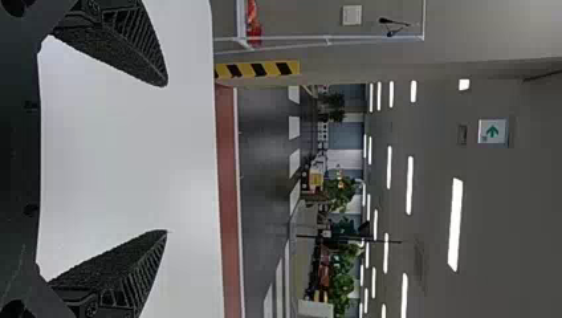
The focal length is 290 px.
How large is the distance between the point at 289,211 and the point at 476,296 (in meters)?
3.963

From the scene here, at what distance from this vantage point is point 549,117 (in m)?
2.254

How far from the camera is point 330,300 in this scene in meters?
8.957

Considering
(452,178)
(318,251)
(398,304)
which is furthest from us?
(318,251)

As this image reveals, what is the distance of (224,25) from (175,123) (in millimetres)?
1915

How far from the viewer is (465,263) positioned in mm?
3690

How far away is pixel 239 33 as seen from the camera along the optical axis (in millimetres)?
1775

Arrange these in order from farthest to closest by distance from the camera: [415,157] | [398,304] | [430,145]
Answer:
1. [398,304]
2. [415,157]
3. [430,145]

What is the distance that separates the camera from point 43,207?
9.75 inches

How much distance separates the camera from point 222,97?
2806mm

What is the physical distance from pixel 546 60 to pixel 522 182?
1219mm

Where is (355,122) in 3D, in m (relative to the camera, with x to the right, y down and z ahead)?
(2.779, -1.312, 10.682)

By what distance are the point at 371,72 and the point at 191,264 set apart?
2074 millimetres

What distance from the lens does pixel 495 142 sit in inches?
108.05

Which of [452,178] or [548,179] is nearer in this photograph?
[548,179]

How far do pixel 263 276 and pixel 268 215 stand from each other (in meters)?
0.920

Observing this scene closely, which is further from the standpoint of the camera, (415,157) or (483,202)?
(415,157)

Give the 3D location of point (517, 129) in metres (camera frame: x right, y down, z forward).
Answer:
(2.200, -0.267, 2.642)

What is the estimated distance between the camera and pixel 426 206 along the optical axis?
5.295m

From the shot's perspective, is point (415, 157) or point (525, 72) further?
point (415, 157)

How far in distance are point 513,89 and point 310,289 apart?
26.182ft

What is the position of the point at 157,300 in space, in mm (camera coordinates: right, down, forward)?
(-180, 207, 413)

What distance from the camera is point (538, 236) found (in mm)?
2385
